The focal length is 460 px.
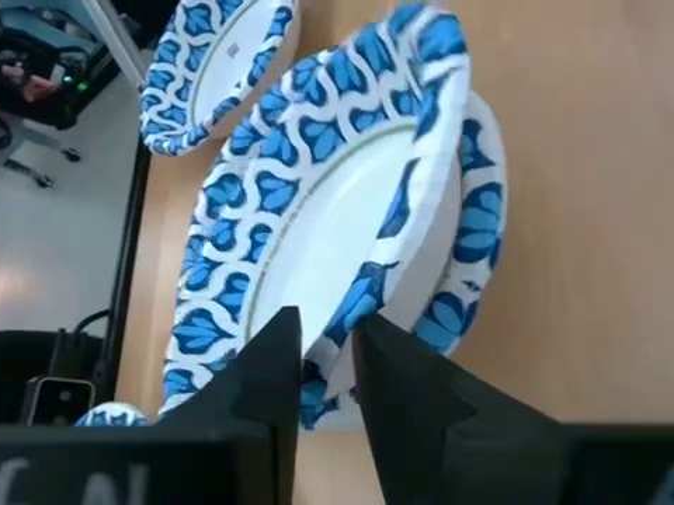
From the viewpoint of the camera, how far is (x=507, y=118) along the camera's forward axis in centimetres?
20.0

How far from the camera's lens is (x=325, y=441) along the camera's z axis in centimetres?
21.4

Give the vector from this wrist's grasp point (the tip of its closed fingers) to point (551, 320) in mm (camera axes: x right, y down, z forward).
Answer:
(75, 6, 58)

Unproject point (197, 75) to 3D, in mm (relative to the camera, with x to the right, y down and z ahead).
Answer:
(-123, -156, 387)

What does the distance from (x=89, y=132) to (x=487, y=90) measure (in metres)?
3.490

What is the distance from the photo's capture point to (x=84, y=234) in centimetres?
254.9

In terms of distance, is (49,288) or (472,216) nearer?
(472,216)

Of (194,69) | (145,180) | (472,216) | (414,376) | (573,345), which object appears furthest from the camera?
(145,180)

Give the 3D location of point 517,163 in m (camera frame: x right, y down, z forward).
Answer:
(0.073, -0.036, 0.192)

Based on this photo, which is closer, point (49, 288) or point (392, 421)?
point (392, 421)

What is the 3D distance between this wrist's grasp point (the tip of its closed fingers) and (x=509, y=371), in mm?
91

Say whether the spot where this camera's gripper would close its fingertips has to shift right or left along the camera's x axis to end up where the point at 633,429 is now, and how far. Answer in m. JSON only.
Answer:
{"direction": "right", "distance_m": 0.024}

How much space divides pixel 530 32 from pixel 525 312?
123 mm

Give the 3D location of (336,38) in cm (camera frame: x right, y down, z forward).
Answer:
(-0.1, -13.9, 29.3)

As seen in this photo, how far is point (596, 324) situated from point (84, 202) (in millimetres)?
3068

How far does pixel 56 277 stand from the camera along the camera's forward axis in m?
2.651

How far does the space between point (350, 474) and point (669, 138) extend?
0.177 meters

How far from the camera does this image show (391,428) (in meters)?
0.085

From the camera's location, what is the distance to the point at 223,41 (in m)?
0.384

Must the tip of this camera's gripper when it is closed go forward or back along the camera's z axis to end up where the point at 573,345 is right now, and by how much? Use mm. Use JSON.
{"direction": "forward", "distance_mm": 51}

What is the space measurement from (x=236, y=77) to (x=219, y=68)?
32 mm

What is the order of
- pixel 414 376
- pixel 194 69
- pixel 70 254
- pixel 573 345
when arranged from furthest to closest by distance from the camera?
pixel 70 254
pixel 194 69
pixel 573 345
pixel 414 376

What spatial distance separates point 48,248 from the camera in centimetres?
289.6

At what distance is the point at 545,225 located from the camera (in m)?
0.178

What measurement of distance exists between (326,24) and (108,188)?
2603mm

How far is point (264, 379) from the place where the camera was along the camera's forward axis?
6.8cm

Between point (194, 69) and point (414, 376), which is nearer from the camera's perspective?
point (414, 376)
